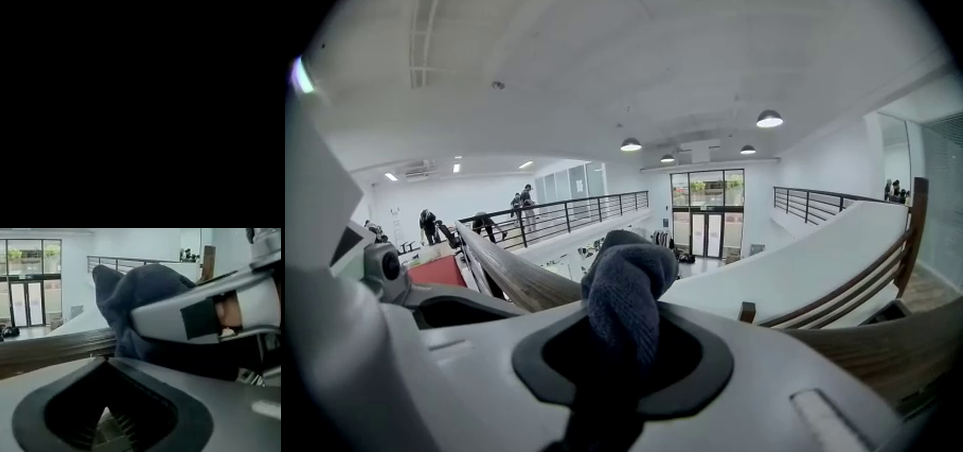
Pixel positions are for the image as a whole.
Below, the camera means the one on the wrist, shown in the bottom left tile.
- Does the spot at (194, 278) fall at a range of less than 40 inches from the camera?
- nope
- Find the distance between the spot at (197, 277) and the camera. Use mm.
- about 2470 millimeters
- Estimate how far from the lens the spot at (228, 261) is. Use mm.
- about 3834 millimeters
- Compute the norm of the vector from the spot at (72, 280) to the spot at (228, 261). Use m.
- about 6.461 meters
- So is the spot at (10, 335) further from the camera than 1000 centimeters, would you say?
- nope
